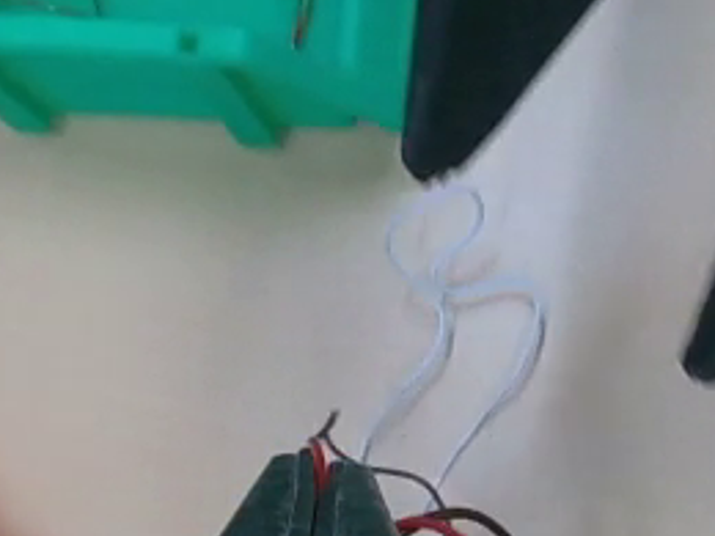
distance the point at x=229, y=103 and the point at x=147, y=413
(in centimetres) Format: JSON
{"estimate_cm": 11.1}
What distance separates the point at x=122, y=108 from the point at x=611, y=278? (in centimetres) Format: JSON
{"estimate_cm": 18.4}
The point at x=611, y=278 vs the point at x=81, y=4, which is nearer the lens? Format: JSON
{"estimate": "point at x=611, y=278"}
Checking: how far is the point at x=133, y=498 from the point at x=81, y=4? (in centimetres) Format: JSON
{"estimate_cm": 18.9}
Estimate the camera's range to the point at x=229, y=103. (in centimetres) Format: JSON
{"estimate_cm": 35.4}
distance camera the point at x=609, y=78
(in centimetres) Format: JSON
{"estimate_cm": 37.3}
